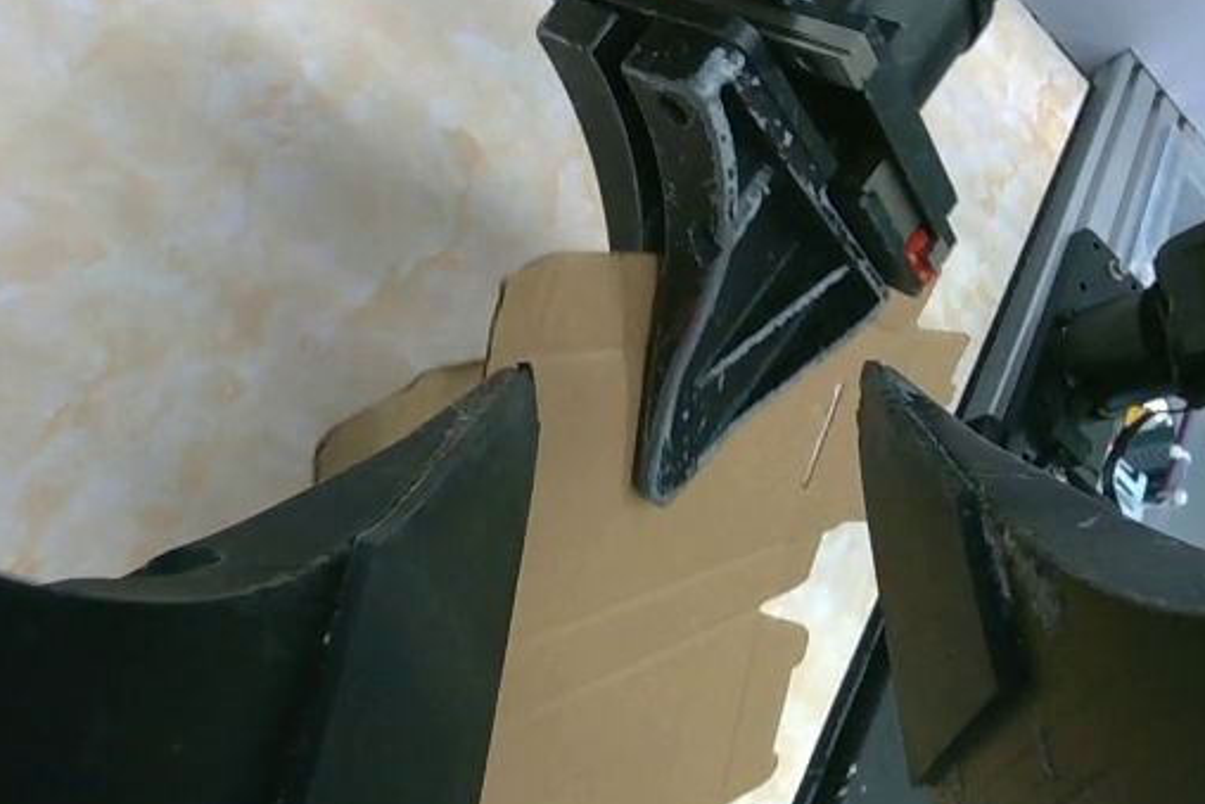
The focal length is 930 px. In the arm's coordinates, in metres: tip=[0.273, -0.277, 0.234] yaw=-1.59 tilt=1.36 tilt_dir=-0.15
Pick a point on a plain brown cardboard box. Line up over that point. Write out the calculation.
Plain brown cardboard box: at (646, 672)
Spot straight below the gripper: (374, 561)
Offset right in the picture: about 0.062 m
Offset up in the picture: about -0.036 m
Picture right, in the arm's axes = (cos(yaw), sin(yaw)) = (cos(-1.59), sin(-1.59)) = (-0.019, -1.000)
Picture up, in the arm's axes = (-sin(yaw), cos(yaw)) = (1.000, -0.019)
Move = offset right * picture right + offset up * picture up = 0.062 * (-0.019, -1.000) + (-0.036) * (1.000, -0.019) = (-0.037, -0.061) m
New position = tip + move = (0.273, -0.277) + (-0.037, -0.061) = (0.236, -0.338) m
Distance to move = sqrt((-0.037)^2 + (-0.061)^2) = 0.071 m
Lined up before moving (within 0.02 m)? 0.071 >= 0.02, so no
